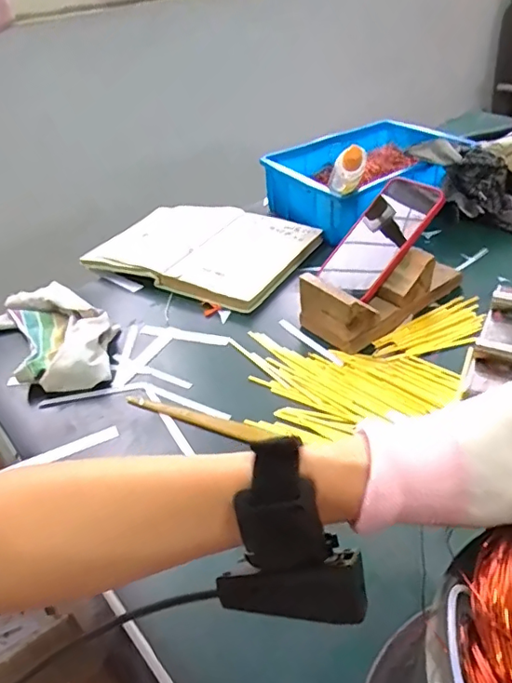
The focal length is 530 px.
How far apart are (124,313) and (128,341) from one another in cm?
6.1

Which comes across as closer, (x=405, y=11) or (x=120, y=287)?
(x=120, y=287)

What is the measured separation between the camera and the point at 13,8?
0.89 metres

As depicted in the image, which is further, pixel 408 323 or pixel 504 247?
pixel 504 247

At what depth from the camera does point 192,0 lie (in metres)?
1.23

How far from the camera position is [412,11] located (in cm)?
168.7

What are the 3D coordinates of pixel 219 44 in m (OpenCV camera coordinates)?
(-0.100, -0.809, 1.443)

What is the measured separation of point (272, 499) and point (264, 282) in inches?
18.56

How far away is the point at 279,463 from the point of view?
23.6 centimetres

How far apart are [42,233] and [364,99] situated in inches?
49.76

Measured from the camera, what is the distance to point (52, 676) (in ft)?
2.21

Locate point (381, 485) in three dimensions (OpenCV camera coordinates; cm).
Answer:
(5.2, 6.0, 22.1)

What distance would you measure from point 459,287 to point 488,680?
20.89 inches

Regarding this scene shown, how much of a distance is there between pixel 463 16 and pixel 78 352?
1.80m

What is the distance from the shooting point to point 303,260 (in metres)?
0.73

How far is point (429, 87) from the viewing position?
193.8 cm

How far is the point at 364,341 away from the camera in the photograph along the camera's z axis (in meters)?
0.57

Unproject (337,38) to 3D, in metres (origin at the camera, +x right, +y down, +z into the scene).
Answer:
(0.262, -0.974, 1.705)

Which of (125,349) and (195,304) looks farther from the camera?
(195,304)

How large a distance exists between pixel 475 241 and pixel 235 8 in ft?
3.30

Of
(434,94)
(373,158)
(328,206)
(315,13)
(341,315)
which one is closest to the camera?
(341,315)

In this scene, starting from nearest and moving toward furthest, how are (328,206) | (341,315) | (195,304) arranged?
(341,315), (195,304), (328,206)

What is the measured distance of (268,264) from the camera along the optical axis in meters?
0.70
